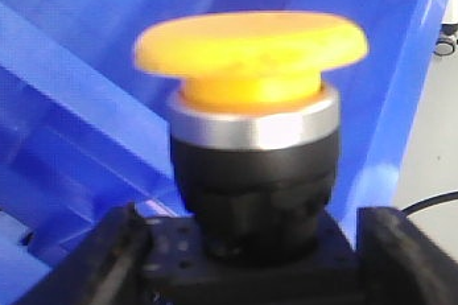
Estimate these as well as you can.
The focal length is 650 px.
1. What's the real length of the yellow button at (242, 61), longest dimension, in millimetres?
34
